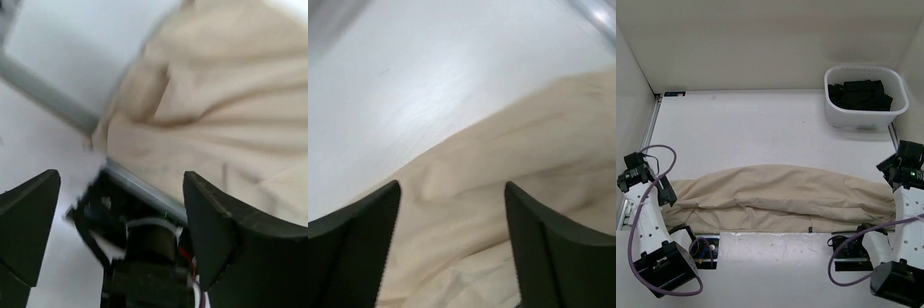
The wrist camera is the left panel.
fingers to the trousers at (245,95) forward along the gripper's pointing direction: 12 centimeters.
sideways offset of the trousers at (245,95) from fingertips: 12 centimeters to the right.
